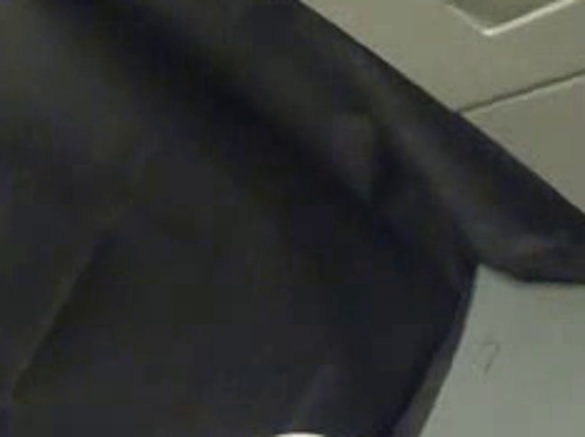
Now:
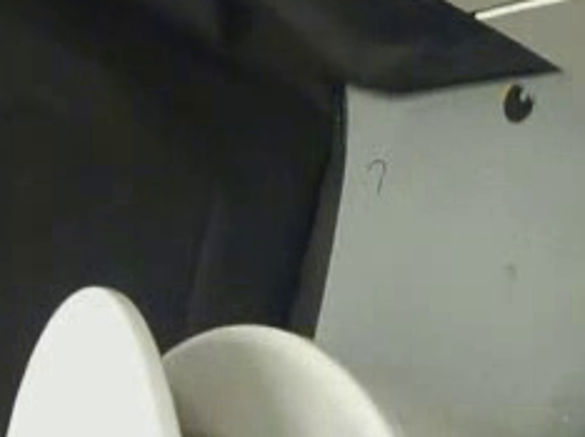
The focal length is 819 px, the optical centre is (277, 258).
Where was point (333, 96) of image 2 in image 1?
[465, 273]
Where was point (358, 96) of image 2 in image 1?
[488, 277]
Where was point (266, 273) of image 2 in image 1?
[360, 427]
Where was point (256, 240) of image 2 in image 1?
[358, 396]
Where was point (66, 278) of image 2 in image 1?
[173, 389]
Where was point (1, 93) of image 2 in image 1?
[162, 201]
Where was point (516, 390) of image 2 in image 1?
out of view
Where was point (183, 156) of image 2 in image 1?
[315, 296]
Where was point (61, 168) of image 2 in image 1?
[198, 283]
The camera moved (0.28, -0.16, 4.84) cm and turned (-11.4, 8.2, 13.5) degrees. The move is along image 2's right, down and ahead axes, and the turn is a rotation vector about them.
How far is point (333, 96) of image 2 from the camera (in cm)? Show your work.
In image 1: (465, 273)
Lens distortion: too large to triangulate
Depth by eye ≈ 118.3 cm
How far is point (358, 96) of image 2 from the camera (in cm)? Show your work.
In image 1: (488, 277)
Lens distortion: too large to triangulate
Depth by eye ≈ 109.6 cm
